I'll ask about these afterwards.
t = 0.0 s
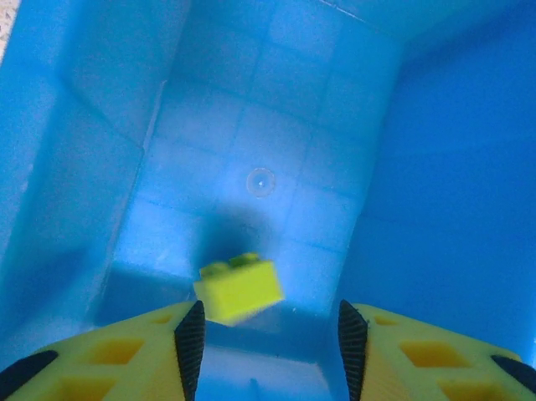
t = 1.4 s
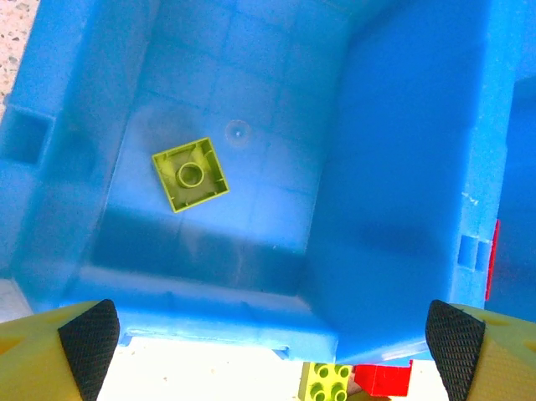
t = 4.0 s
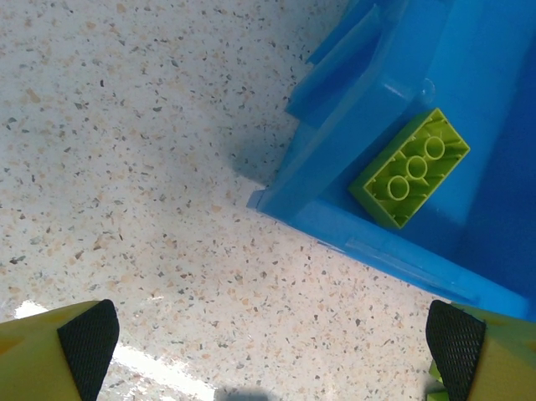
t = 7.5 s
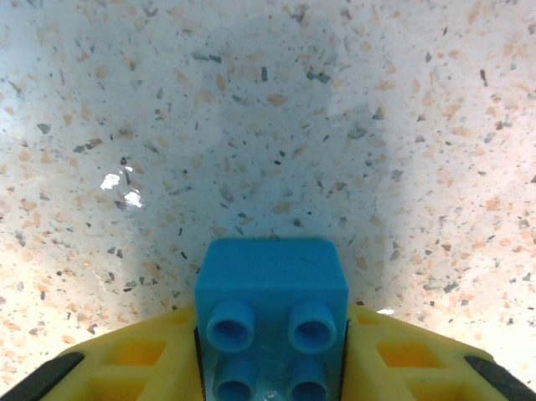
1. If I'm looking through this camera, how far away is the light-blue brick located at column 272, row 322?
It's roughly 69 millimetres from the lens.
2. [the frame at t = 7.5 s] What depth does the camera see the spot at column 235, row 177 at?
79 millimetres or so.
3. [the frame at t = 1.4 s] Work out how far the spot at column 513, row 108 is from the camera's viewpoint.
Maybe 267 millimetres.
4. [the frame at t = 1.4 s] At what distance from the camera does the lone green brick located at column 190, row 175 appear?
About 180 millimetres from the camera.
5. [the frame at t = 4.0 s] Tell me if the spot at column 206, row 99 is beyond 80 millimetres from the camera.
yes
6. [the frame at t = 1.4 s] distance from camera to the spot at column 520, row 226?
Somewhere near 243 millimetres.
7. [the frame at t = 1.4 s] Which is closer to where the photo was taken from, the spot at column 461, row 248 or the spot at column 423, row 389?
The spot at column 461, row 248 is the nearer one.
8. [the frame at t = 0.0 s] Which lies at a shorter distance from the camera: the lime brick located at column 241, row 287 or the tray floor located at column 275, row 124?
Going with the lime brick.
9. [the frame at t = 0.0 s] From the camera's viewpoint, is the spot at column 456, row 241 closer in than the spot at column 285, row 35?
yes
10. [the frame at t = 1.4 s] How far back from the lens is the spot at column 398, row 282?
It's roughly 141 millimetres from the lens.
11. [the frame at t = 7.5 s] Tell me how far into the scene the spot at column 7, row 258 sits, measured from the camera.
Its depth is about 85 millimetres.
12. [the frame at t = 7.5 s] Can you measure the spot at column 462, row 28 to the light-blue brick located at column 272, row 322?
Best guess: 74 millimetres.
